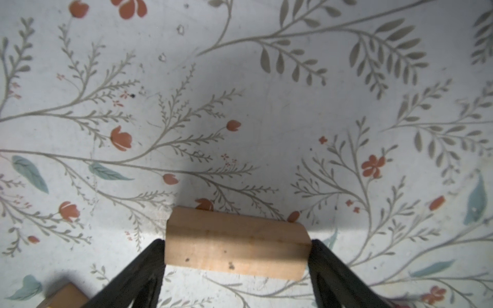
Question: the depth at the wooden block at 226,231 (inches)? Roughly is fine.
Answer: about 4 in

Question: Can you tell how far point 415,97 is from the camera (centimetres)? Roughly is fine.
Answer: about 9 cm

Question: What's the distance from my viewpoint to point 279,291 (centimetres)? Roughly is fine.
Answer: about 11 cm

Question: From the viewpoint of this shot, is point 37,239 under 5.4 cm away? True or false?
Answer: false

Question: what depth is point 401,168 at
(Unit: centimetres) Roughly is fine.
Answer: about 10 cm

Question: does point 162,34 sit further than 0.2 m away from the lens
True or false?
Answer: false

